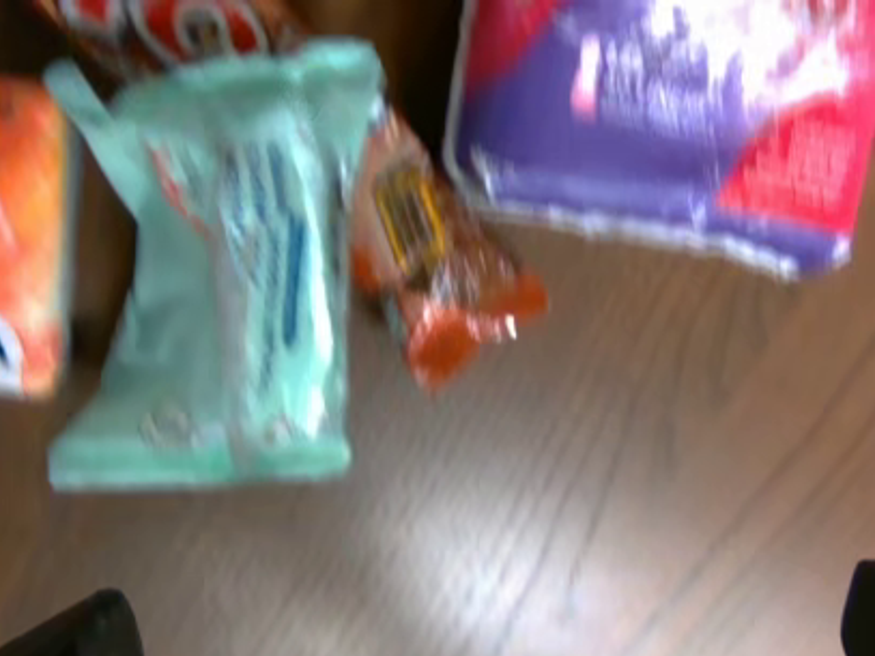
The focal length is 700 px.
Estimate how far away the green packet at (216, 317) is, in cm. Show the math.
Actual size: about 10.6 cm
Endpoints: (213, 60), (218, 483)
Size in pixels = sqrt((218 - 213)^2 + (483 - 60)^2) = 423 px
Distance = focal length * actual size / size in pixels = 700 * 10.6 / 423 = 17.5 cm
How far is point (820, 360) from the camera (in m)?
0.31
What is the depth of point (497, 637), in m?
0.28
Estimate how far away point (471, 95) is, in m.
0.19
